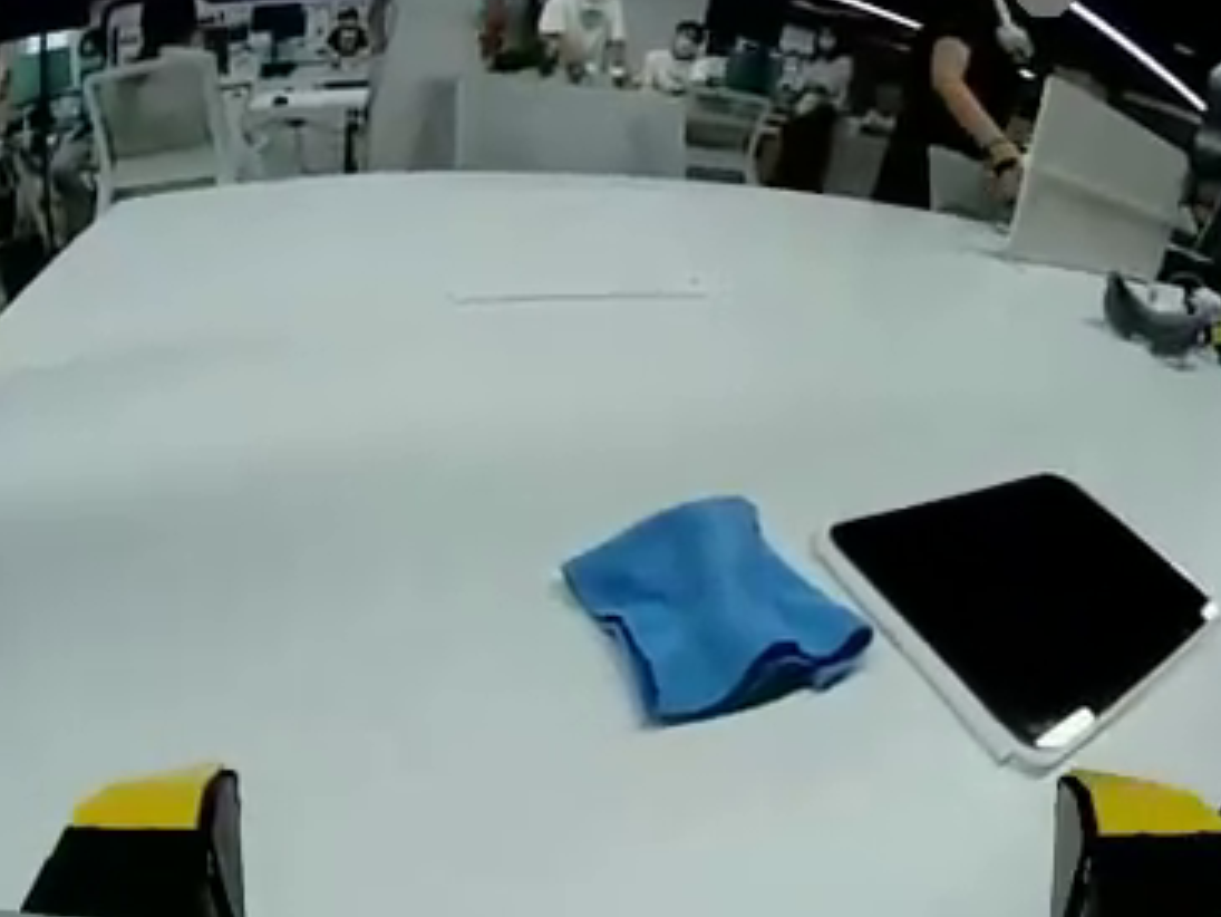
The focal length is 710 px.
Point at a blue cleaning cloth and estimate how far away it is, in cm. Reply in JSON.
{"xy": [710, 610], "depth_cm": 28.0}
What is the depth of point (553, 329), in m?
0.556
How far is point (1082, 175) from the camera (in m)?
1.133
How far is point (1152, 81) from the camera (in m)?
3.564
